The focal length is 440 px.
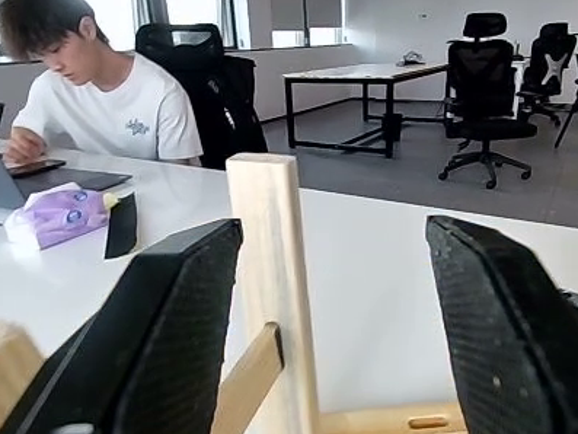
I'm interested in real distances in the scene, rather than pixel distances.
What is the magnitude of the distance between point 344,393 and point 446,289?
0.331 meters

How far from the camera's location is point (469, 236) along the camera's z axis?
76mm

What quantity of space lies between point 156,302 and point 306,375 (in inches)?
7.68

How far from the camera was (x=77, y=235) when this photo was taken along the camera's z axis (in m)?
0.738

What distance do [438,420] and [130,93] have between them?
106.2cm

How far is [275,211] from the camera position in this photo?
213 mm

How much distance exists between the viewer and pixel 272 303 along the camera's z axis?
0.761 ft

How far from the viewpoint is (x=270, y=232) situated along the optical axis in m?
0.218

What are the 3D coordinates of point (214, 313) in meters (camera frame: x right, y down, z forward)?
(-0.013, 0.018, 0.083)

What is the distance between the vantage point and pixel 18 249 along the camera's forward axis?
708mm

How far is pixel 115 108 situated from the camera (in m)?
1.147

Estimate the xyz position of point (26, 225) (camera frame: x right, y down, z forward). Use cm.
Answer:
(-38.6, 1.1, 68.7)

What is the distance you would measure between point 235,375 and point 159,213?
62.2 centimetres

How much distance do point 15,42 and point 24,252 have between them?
1.876 ft

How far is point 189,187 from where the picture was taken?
3.056 feet

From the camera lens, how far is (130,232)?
720 millimetres

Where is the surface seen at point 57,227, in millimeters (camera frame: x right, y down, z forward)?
(-355, 16, 710)

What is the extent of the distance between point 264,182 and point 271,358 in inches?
3.63
